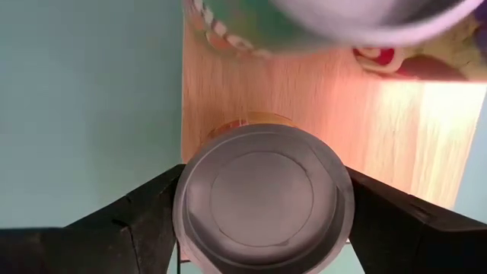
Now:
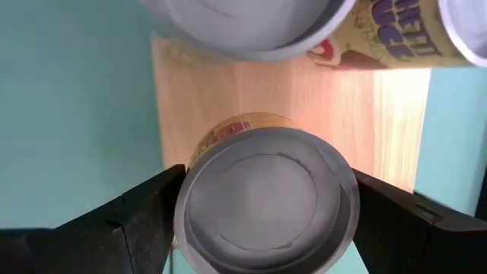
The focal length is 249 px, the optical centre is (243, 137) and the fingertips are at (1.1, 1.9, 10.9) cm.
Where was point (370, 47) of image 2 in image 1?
[453, 52]
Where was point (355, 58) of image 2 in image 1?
[422, 65]
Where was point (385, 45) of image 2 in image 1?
[480, 49]
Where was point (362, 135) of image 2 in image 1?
[403, 154]
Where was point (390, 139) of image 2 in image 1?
[432, 160]
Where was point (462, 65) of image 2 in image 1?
out of view
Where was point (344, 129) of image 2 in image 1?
[384, 146]
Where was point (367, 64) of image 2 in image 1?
[437, 73]
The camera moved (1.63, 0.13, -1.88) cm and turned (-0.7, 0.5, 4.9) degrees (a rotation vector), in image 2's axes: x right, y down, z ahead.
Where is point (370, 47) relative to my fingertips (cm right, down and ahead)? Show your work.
In image 1: (453, 52)
Lens distortion: small
Corrected for the turn = (453, 52) rotated by (0.7, -0.5, -4.9) degrees = (442, 32)
Disparity in x = 442 − 370 = 72 px
Pixels from centre = 442 − 243 = 199 px
Depth = (focal length × move right − pixels from centre × move ahead) ÷ disparity = (249 × 1.63 − 199 × (-1.88)) ÷ 72 = (405.87 − (-374.12)) ÷ 72 = 779.99 ÷ 72 = 10.8 cm
Right of the camera = (x − centre x) × depth ÷ focal length = (370 − 243) × 10.8 ÷ 249 = 5.5 cm
Down from the camera = (y − centre y) × depth ÷ focal length = (47 − 137) × 10.8 ÷ 249 = -3.9 cm
Offset = (right, down, depth) − fingertips = (5.5, -3.9, 10.8) − (1.1, 1.9, 10.9) = (4.4, -5.8, -0.1) cm
Would closing now pinch that exact spot? no
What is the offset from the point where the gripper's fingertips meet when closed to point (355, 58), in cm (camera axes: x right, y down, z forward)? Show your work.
In image 1: (422, 65)
Lens distortion: small
Corrected for the turn = (422, 65) rotated by (0.7, -0.5, -4.9) degrees = (413, 47)
Disparity in x = 413 − 355 = 58 px
Pixels from centre = 413 − 243 = 170 px
Depth = (focal length × move right − pixels from centre × move ahead) ÷ disparity = (249 × 1.63 − 170 × (-1.88)) ÷ 58 = (405.87 − (-319.6)) ÷ 58 = 725.47 ÷ 58 = 12.5 cm
Right of the camera = (x − centre x) × depth ÷ focal length = (355 − 243) × 12.5 ÷ 249 = 5.6 cm
Down from the camera = (y − centre y) × depth ÷ focal length = (58 − 137) × 12.5 ÷ 249 = -4.0 cm
Offset = (right, down, depth) − fingertips = (5.6, -4.0, 12.5) − (1.1, 1.9, 10.9) = (4.5, -5.9, 1.6) cm
Would closing now pinch that exact spot? no
